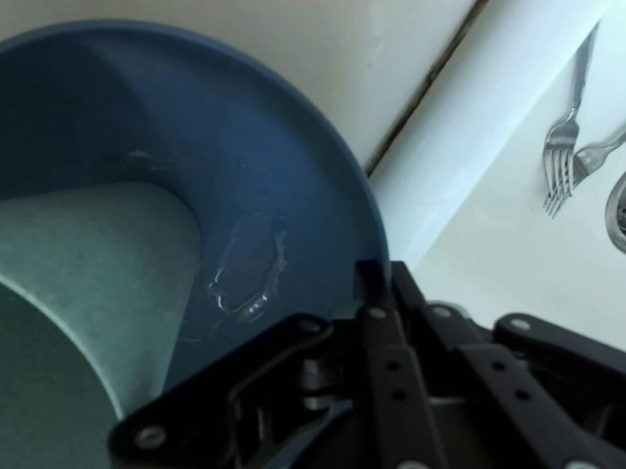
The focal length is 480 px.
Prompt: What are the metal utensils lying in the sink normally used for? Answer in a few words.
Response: Picking up and eating food

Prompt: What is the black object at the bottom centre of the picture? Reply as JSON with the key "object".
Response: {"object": "robot gripper"}

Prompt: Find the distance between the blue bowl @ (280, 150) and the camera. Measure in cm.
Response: 18.1

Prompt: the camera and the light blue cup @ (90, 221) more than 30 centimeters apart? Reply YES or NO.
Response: NO

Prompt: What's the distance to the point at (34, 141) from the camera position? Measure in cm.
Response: 17.2

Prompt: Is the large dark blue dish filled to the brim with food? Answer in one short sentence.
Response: No, it isn't filled with food.

